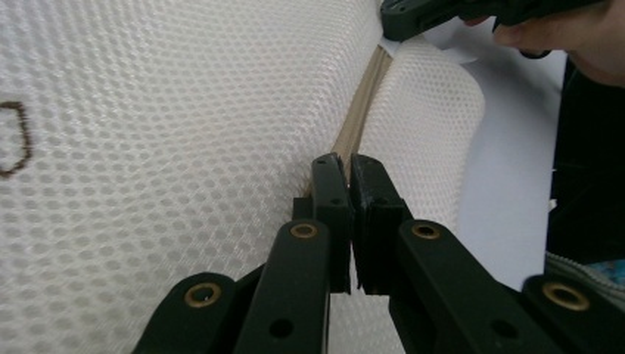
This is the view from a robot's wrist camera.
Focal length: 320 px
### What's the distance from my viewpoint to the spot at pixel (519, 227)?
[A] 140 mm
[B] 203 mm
B

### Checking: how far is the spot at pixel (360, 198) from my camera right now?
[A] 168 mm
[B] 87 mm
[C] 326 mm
B

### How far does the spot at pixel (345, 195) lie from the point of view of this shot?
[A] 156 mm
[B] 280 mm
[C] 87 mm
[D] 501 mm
C

